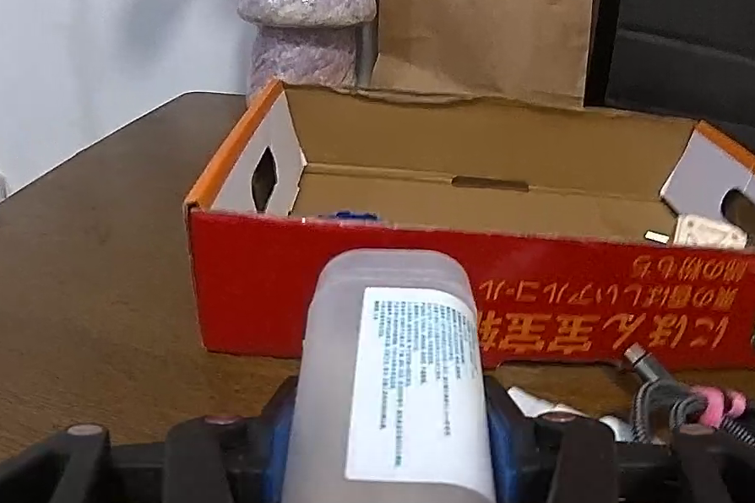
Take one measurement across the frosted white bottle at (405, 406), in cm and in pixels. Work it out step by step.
Actual span ≈ 3.7 cm
Edges: (296, 406), (485, 406)
Span in the image = 485 − 296 = 189 px
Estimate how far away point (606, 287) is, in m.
0.258
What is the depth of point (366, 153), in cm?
47.4
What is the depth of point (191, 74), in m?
0.720
